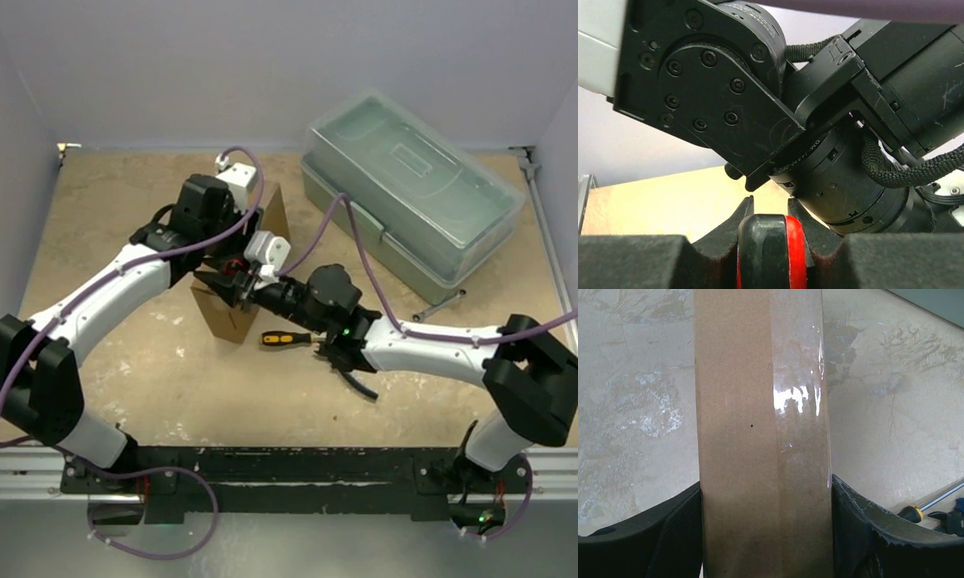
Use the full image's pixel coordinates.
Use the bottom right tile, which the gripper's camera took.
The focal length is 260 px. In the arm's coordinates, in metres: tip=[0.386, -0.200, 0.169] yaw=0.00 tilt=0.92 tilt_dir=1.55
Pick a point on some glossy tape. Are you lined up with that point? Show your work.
Glossy tape: pixel (798, 397)
Going straight down, the gripper lands at: (772, 478)
Gap right in the picture ≈ 0.011 m
Gap up in the picture ≈ 0.038 m
Picture right, in the arm's axes = (cos(yaw), sin(yaw)) = (cos(0.00), sin(0.00)) = (1.000, 0.000)
Picture up, in the arm's axes = (-sin(yaw), cos(yaw)) = (0.000, 1.000)
Move = gap right * picture right + gap up * picture up = 0.011 * (1.000, 0.000) + 0.038 * (0.000, 1.000) = (0.011, 0.038) m
Target = tip + move = (0.386, -0.200) + (0.011, 0.038) = (0.397, -0.162) m
Length of the move = sqrt(0.011^2 + 0.038^2) = 0.040 m
Lined up (within 0.02 m)? 0.040 >= 0.02, so no
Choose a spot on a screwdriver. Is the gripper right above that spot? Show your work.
Screwdriver: pixel (912, 513)
Going straight down, the gripper lands at: (772, 478)
Gap right in the picture ≈ 0.161 m
Gap up in the picture ≈ -0.053 m
Picture right, in the arm's axes = (cos(yaw), sin(yaw)) = (cos(0.00), sin(0.00)) = (1.000, 0.000)
Picture up, in the arm's axes = (-sin(yaw), cos(yaw)) = (0.000, 1.000)
Move = gap right * picture right + gap up * picture up = 0.161 * (1.000, 0.000) + (-0.053) * (0.000, 1.000) = (0.161, -0.053) m
Target = tip + move = (0.386, -0.200) + (0.161, -0.053) = (0.547, -0.253) m
Length of the move = sqrt(0.161^2 + (-0.053)^2) = 0.169 m
Lined up (within 0.02 m)? 0.169 >= 0.02, so no
